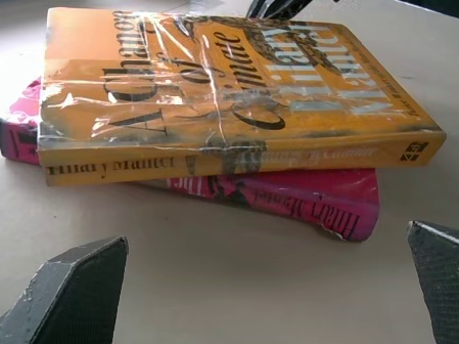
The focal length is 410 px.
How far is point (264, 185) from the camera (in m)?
0.21
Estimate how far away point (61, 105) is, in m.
0.20
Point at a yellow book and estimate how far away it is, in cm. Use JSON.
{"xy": [154, 95], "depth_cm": 21.3}
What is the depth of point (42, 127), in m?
0.18
